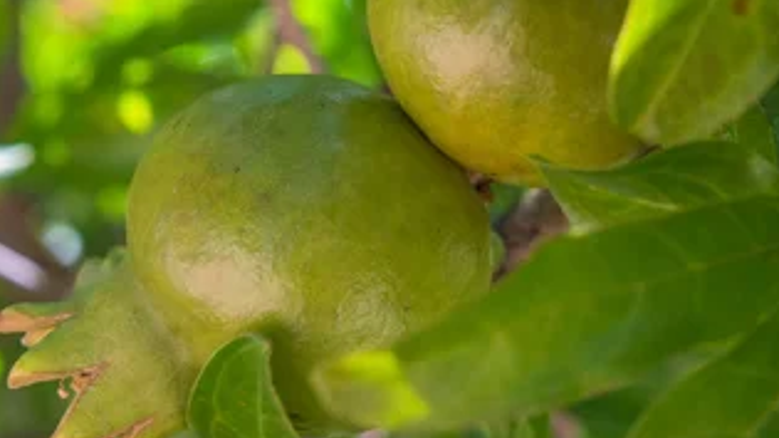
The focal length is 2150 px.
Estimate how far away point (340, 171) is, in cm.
30.4
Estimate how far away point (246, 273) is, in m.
0.300
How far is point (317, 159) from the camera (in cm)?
30.4
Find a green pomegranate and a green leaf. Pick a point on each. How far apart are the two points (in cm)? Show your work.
Green pomegranate: pixel (255, 261), depth ≈ 29.9 cm
Green leaf: pixel (594, 313), depth ≈ 25.4 cm
Difference across the image ≈ 4.2 cm
Depth difference = 29.9 − 25.4 = 4.5 cm
Total distance = √(difference across the image² + depth difference²) = √(4.2² + 4.5²) = 6.2 cm
